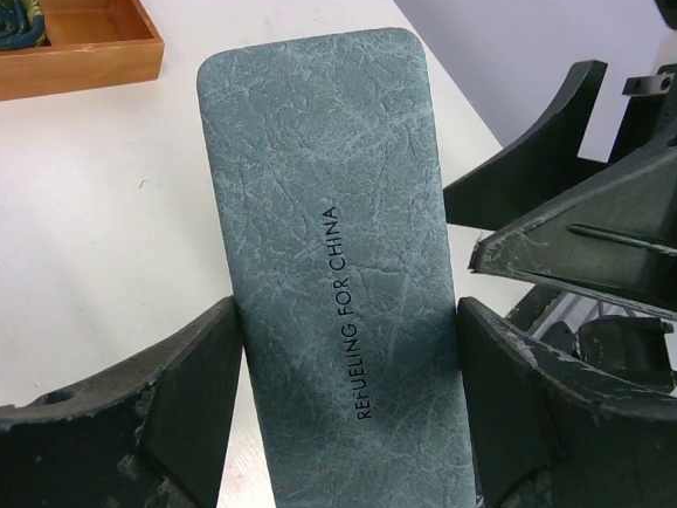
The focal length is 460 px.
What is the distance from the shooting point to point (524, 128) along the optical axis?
0.71 metres

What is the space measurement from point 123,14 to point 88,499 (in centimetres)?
49.0

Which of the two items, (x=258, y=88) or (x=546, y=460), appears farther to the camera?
(x=258, y=88)

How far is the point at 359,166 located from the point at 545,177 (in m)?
0.16

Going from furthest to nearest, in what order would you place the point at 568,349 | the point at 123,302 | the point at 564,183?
the point at 568,349, the point at 123,302, the point at 564,183

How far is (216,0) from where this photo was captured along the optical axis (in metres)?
0.53

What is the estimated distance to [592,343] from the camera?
415 millimetres

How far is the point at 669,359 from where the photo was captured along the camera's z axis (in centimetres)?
38.0

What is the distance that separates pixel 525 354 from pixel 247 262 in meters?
0.08

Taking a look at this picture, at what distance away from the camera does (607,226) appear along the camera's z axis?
163mm

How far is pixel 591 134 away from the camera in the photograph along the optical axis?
2.107 feet

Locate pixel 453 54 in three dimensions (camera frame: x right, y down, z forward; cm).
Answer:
(19.0, -33.1, 74.2)

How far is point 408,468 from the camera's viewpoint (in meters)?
0.14

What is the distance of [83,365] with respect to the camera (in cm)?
32.7

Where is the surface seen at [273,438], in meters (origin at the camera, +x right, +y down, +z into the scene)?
(-0.019, 0.055, 0.138)

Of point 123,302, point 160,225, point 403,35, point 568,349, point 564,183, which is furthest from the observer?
point 568,349

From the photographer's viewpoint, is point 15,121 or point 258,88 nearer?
point 258,88

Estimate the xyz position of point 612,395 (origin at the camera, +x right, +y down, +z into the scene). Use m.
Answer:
(0.043, 0.022, 0.070)

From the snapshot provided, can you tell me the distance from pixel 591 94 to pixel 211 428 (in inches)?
9.51

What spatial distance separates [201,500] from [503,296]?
1.688ft

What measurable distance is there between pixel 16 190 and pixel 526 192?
1.199 ft

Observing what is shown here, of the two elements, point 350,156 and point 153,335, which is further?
point 153,335

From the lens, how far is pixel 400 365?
13.5 centimetres
